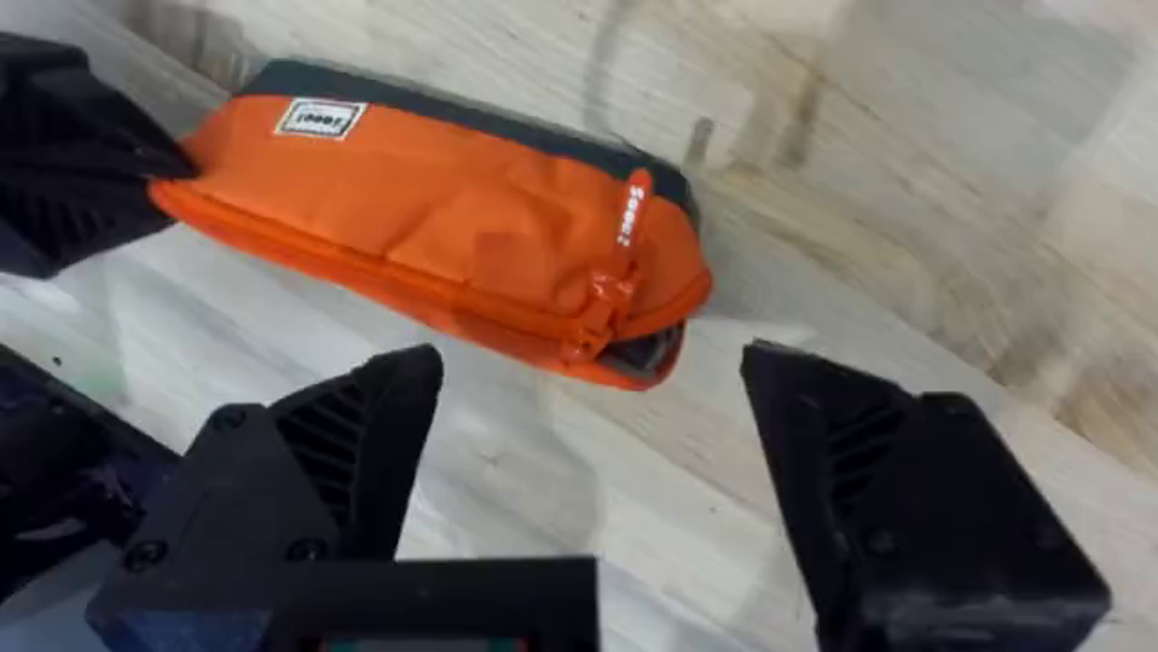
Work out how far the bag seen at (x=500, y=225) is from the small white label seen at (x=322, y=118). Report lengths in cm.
9.6 cm.

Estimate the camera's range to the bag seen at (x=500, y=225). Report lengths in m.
0.245 m.

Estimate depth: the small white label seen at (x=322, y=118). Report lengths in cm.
27.4 cm.

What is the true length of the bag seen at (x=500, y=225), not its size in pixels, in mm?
227 mm.

